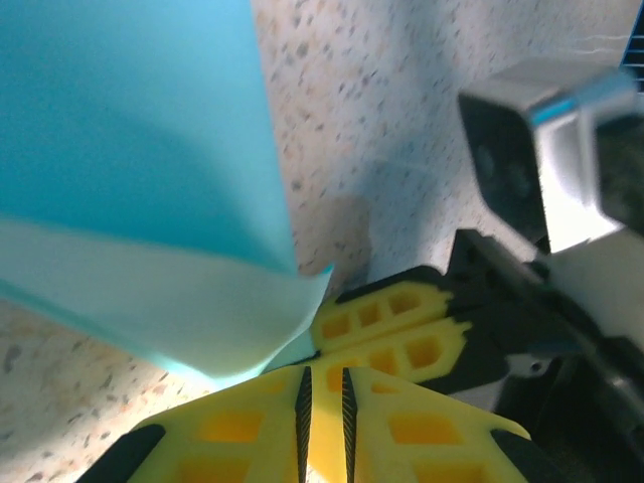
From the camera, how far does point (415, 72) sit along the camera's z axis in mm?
141

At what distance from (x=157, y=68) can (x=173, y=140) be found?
1.4 cm

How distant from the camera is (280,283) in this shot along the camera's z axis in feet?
0.377

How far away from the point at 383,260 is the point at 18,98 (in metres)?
0.133

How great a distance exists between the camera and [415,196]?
0.171m

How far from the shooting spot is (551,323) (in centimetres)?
10.6

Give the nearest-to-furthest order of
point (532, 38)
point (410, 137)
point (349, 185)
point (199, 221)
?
point (199, 221)
point (349, 185)
point (410, 137)
point (532, 38)

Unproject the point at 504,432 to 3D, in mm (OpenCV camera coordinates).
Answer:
(29, 30, 61)

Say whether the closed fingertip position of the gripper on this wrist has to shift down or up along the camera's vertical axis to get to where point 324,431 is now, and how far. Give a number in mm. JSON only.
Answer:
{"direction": "down", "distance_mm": 17}

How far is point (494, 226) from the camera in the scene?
0.918ft

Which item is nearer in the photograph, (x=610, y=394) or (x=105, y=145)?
(x=105, y=145)

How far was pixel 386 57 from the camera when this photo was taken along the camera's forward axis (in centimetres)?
12.6

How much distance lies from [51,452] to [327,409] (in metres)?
0.062

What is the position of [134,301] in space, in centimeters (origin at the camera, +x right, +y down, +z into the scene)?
(-3.9, 1.3, 8.2)

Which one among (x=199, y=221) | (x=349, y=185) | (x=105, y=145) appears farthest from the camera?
(x=349, y=185)

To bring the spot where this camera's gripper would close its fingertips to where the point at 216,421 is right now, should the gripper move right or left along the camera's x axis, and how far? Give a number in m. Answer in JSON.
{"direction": "left", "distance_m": 0.020}

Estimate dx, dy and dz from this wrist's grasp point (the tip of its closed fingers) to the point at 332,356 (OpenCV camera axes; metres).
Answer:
(0.002, 0.000, 0.024)

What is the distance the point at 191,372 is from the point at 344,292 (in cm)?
6.1

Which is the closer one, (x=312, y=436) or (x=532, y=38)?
(x=312, y=436)

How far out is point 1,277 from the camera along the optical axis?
64mm

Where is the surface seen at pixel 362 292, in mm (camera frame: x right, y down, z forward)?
(14, 18, 138)

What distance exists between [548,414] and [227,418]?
0.306 ft

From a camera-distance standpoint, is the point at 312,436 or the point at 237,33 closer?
the point at 237,33

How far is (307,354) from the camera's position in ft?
0.394

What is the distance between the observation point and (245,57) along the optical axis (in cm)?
8.7

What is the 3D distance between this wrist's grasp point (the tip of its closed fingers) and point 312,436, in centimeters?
2.7

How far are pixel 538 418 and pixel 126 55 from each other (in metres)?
0.135
